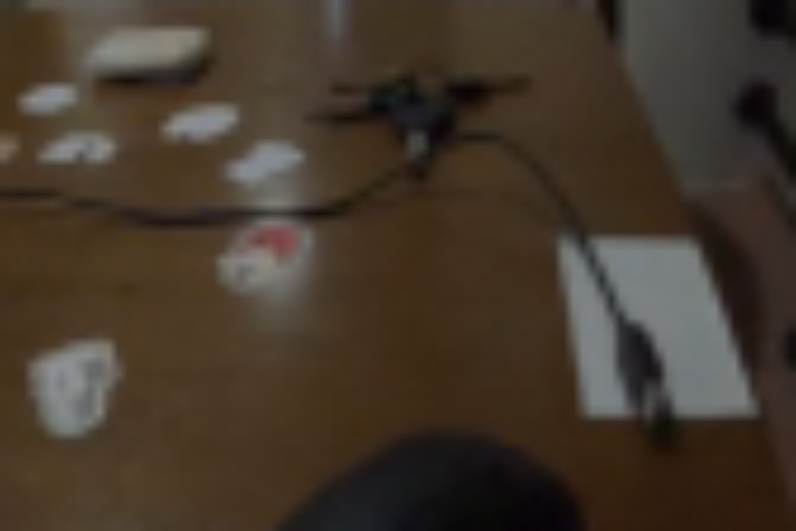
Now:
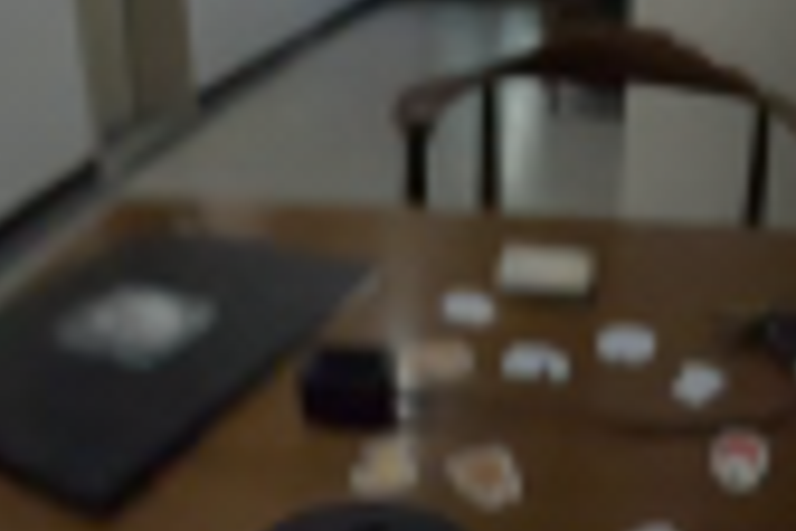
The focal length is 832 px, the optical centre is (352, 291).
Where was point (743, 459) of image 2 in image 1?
[270, 253]
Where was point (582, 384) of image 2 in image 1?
[122, 170]
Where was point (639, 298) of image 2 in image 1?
[251, 77]
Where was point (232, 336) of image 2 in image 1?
out of view
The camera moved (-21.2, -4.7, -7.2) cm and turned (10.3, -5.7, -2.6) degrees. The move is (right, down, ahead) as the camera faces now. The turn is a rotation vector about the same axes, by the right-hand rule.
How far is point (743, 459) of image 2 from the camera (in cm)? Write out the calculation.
In image 1: (270, 253)
Lens distortion: too large to triangulate
Estimated depth ≈ 40.8 cm
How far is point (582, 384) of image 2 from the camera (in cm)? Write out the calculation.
In image 1: (122, 170)
Lens distortion: too large to triangulate
Estimated depth ≈ 48.3 cm
